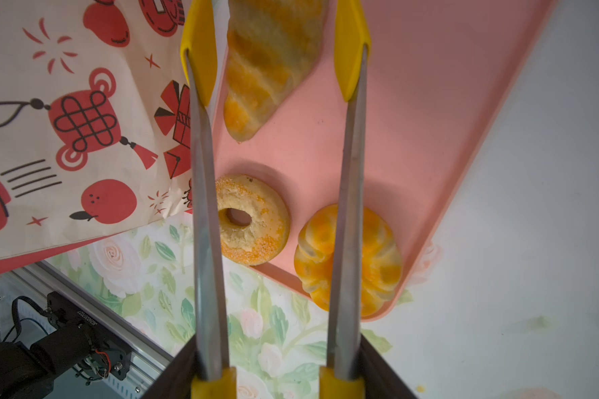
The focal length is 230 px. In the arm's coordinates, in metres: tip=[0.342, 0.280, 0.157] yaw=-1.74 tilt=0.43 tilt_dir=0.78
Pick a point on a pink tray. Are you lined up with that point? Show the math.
Pink tray: at (450, 51)
Spot straight below the gripper: (319, 253)
Gap right in the picture ≈ 0.079 m
Gap up in the picture ≈ 0.140 m
Picture right, in the arm's axes = (cos(yaw), sin(yaw)) = (cos(-1.74), sin(-1.74)) = (-0.168, -0.986)
Picture up, in the arm's axes = (-sin(yaw), cos(yaw)) = (0.986, -0.168)
Move = gap right × picture right + gap up × picture up = 0.079 × (-0.168, -0.986) + 0.140 × (0.986, -0.168) = (0.125, -0.101) m
New position = tip + move = (0.342, 0.280) + (0.125, -0.101) = (0.467, 0.179) m
Length of the move = √(0.125² + (-0.101)²) = 0.161 m
Lined up (within 0.02 m)? 0.161 ≥ 0.02, so no
